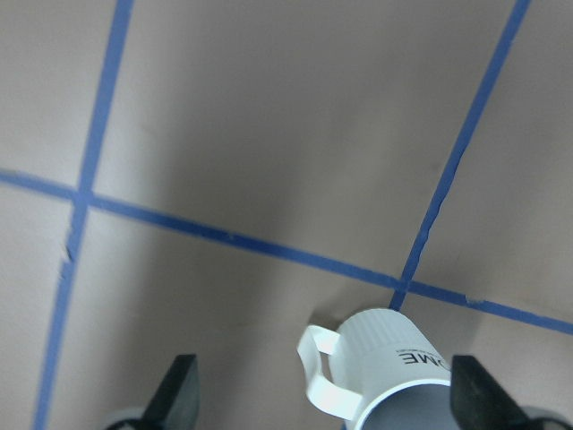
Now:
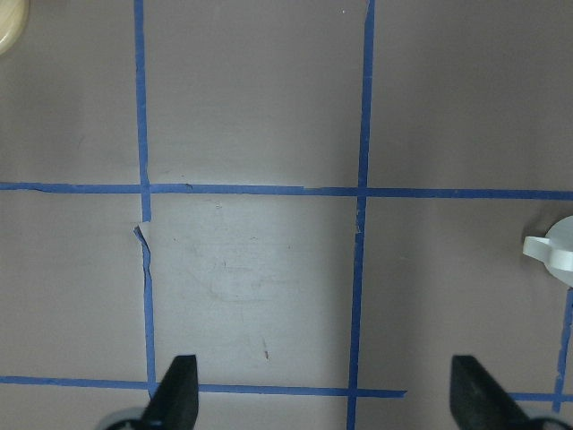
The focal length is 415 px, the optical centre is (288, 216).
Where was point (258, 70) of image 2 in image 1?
out of view
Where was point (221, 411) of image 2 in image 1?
out of view
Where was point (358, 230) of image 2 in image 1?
[66, 258]
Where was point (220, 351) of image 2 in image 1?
out of view
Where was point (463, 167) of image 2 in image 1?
[248, 205]
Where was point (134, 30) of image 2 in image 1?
out of view
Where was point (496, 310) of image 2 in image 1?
[250, 408]
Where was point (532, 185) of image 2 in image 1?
[338, 255]
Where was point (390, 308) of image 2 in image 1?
[98, 379]
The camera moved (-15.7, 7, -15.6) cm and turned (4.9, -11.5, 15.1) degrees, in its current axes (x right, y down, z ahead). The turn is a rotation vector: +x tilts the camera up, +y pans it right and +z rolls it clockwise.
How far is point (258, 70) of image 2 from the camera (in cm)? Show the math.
In image 1: out of view, so can't triangulate
Estimated depth ≈ 44.1 cm
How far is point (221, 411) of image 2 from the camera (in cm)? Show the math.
In image 1: out of view, so can't triangulate
Estimated depth ≈ 50.1 cm
